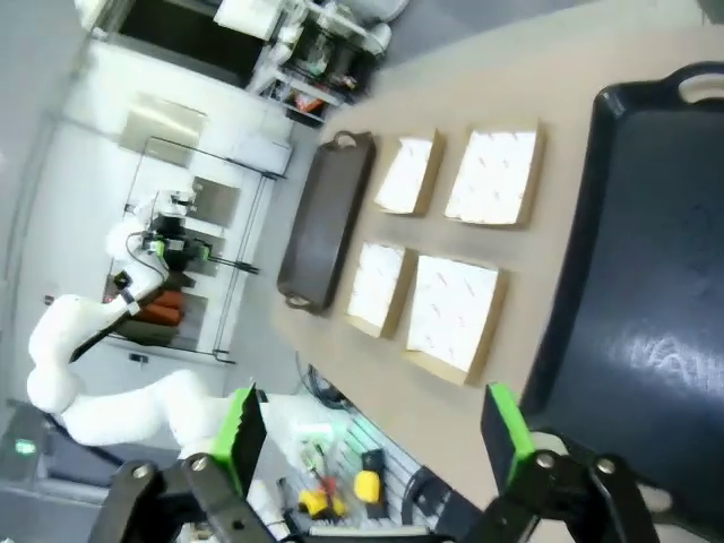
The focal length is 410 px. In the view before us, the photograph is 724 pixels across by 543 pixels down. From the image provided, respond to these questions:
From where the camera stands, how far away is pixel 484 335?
0.461 metres

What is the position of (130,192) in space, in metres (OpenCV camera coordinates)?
(-2.133, -0.807, 3.309)

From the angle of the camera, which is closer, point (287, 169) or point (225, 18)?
point (225, 18)

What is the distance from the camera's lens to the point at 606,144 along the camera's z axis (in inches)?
14.50

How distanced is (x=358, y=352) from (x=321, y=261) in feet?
0.849

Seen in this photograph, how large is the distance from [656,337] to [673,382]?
44 millimetres

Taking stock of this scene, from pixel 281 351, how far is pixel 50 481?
2.556 metres

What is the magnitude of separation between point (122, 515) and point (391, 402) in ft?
1.790

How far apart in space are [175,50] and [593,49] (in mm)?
4051

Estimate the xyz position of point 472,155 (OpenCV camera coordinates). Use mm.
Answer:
(156, -178, 554)

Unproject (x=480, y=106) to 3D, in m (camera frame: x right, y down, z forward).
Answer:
(0.177, -0.262, 0.565)

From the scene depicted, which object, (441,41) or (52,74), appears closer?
(441,41)

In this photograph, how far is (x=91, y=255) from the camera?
3.202 metres

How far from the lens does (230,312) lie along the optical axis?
4020 mm

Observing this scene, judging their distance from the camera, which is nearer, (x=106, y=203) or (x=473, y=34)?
(x=473, y=34)

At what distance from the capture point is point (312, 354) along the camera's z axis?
82.7 cm

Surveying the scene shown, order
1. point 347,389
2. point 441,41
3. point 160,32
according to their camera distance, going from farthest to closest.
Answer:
point 160,32 > point 441,41 > point 347,389

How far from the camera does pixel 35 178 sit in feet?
8.988

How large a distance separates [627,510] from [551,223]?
1.345 feet

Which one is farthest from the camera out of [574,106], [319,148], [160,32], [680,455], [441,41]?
[160,32]

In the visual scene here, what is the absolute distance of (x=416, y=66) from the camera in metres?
2.219

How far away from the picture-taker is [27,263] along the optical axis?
2865mm

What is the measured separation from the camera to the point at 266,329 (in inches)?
132.27
